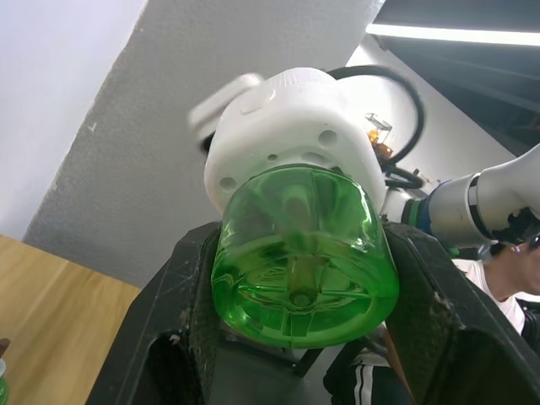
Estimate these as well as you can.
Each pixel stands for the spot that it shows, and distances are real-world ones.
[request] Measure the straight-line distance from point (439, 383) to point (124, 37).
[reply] approx. 60.5 centimeters
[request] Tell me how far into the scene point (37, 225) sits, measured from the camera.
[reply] approx. 56.6 centimeters
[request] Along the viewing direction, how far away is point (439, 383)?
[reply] approx. 6.3 centimeters
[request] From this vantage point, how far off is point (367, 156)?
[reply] approx. 10.1 centimeters
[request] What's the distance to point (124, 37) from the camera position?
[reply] approx. 52.6 centimeters
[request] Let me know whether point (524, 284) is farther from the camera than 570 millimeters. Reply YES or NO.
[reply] YES
